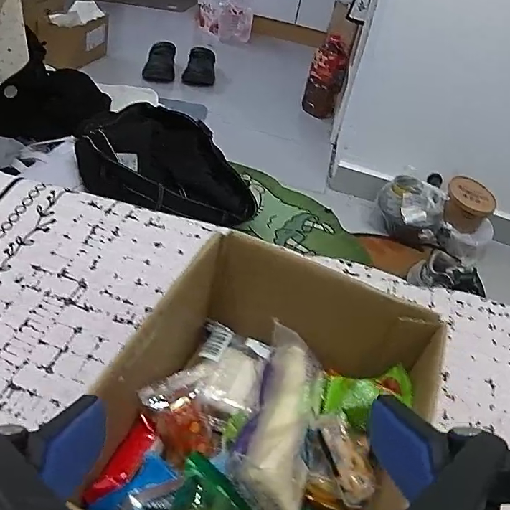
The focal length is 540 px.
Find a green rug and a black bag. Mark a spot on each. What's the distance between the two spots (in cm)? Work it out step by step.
Green rug: pixel (303, 222), depth ≈ 128.6 cm
Black bag: pixel (167, 171), depth ≈ 104.4 cm
Offset across the image ≈ 30.8 cm
Depth offset = 128.6 − 104.4 = 24.2 cm
Straight-line distance = √(offset across the image² + depth offset²) = √(30.8² + 24.2²) = 39.2 cm
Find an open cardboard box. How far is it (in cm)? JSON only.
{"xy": [246, 279], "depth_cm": 34.5}
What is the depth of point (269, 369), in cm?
32.1
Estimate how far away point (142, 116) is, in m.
1.08
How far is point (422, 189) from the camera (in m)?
1.22
